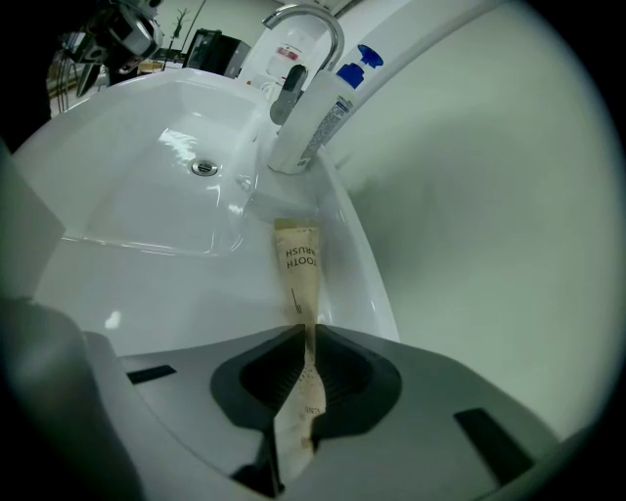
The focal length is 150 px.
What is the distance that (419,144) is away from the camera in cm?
23.6

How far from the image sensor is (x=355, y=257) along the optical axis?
16.0cm

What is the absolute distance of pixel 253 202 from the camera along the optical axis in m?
0.170

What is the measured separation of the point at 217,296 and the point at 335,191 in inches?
7.60

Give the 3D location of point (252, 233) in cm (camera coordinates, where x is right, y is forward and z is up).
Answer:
(-6.2, 15.0, 1.8)

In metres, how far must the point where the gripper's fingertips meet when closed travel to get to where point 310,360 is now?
0.041

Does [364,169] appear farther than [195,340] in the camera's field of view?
Yes

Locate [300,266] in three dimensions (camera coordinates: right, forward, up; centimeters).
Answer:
(-1.0, 13.5, -1.5)

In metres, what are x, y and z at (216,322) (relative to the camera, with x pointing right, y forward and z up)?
(-0.071, 0.093, -0.054)

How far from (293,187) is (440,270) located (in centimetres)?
26.8

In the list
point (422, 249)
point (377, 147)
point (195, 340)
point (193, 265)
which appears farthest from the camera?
point (377, 147)

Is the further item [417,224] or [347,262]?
[417,224]

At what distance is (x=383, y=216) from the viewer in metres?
0.282

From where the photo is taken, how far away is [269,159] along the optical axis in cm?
20.0

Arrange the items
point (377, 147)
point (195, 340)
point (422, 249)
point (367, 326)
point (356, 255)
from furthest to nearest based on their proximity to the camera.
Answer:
point (377, 147), point (422, 249), point (356, 255), point (367, 326), point (195, 340)

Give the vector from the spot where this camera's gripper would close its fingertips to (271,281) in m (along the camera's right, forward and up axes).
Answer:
(-0.031, 0.029, 0.024)

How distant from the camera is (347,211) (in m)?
0.190

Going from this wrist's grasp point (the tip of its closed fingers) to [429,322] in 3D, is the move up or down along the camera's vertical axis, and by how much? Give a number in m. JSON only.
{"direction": "down", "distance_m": 0.066}

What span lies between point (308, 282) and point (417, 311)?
0.216 m

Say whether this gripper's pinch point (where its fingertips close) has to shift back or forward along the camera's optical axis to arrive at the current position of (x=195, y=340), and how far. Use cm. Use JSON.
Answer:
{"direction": "back", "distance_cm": 2.8}

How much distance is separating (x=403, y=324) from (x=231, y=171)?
0.480 metres

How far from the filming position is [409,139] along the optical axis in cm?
25.4

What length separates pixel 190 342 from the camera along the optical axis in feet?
0.246

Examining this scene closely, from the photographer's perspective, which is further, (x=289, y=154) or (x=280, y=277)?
(x=289, y=154)

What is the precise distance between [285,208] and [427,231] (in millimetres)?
243

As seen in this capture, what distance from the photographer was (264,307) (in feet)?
0.393

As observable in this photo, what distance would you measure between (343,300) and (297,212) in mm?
124
